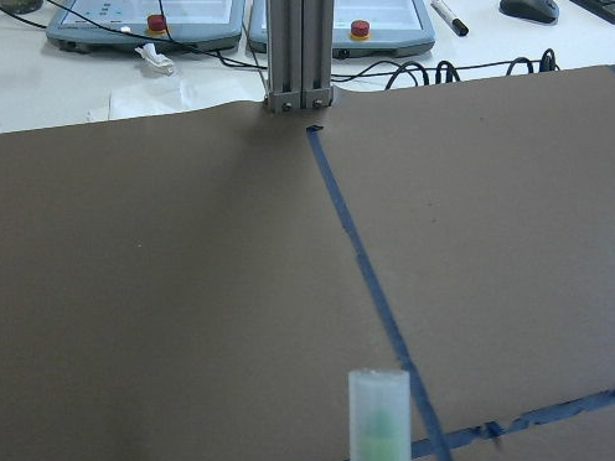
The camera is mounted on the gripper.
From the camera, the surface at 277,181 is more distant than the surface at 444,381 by 14.9 cm.
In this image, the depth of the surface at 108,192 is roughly 51.7 cm.
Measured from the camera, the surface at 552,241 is 47.8 cm away.
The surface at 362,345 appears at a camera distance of 40.3 cm.
